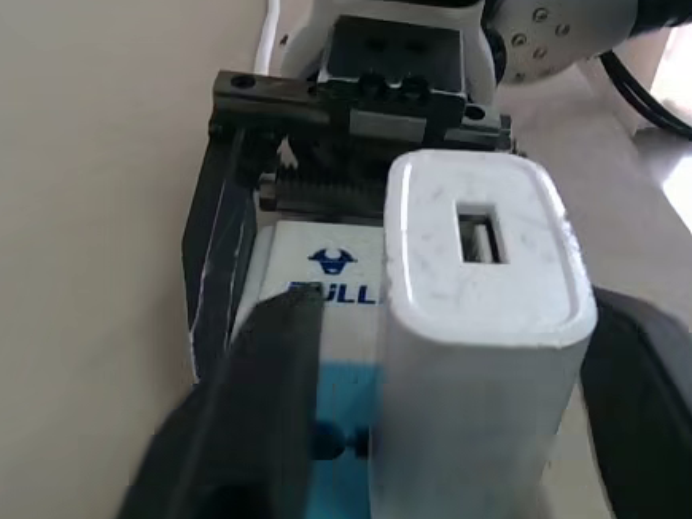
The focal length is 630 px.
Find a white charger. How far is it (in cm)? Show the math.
Pixel: (487, 288)
Edge pixels: (381, 352), (580, 363)
Apparent span = sqrt((580 - 381)^2 + (363 - 352)^2) = 199 px
Real span ≈ 2.4 cm
Distance = focal length * real span / apparent span = 630 * 2.4 / 199 = 7.6 cm
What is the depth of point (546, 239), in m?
0.08
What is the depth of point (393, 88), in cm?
14.8
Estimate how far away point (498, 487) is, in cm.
8.9
